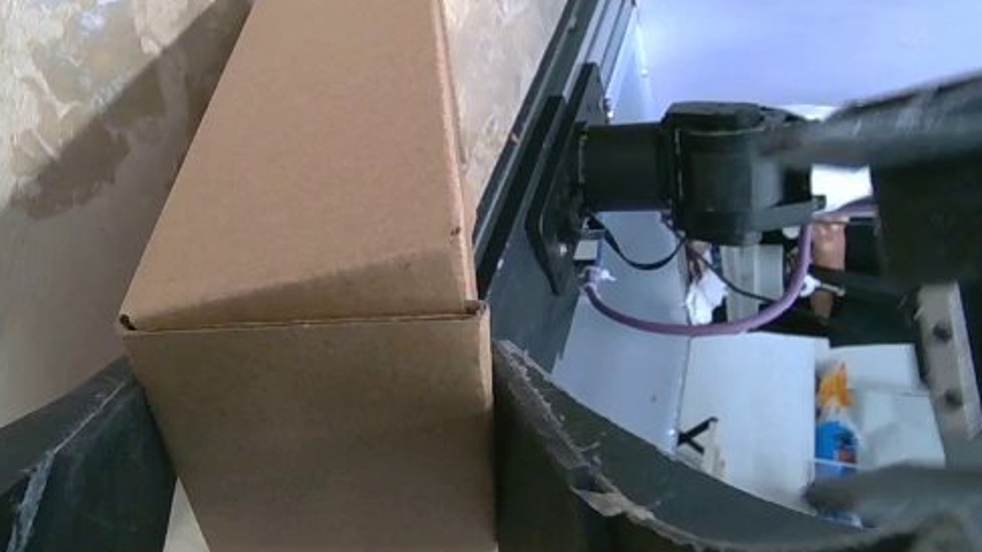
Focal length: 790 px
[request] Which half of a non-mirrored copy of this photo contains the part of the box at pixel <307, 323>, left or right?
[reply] left
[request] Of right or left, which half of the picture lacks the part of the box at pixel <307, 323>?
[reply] right
